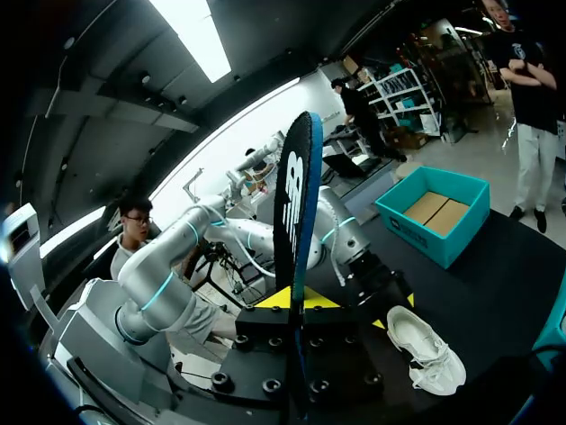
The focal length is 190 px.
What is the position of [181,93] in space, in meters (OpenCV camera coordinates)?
(-2.077, -2.367, 2.820)

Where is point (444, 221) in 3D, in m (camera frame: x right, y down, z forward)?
(0.596, 0.030, 0.510)

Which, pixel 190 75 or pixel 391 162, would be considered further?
pixel 190 75

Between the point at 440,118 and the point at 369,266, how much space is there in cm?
337.5

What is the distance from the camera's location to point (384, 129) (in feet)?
12.884

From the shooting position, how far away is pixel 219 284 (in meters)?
3.158

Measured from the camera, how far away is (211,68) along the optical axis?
1510mm

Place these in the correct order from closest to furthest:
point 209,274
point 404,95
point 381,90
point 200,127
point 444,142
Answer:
point 209,274, point 444,142, point 404,95, point 381,90, point 200,127

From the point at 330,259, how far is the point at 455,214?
1.881ft

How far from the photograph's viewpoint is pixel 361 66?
3.108 meters

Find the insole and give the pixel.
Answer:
(297,222)

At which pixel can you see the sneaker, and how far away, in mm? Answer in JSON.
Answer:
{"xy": [427, 349], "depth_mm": 244}

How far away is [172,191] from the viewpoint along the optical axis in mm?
4561

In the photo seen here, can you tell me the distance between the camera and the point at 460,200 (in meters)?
0.496

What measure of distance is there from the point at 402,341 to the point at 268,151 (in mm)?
1566

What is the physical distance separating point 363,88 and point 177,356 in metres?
6.618

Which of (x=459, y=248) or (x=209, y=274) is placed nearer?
(x=459, y=248)

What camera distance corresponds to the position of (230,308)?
2.360m

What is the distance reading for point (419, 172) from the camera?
26.13 inches
